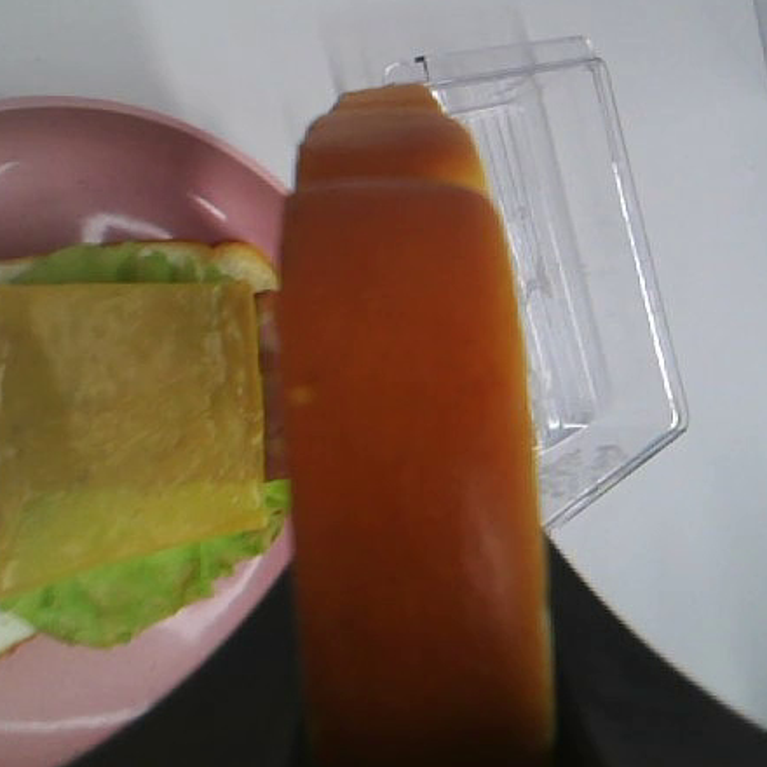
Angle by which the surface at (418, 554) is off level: 40 deg
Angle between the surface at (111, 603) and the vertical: 87 deg
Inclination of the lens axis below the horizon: 50 deg
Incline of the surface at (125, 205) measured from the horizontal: 24 deg
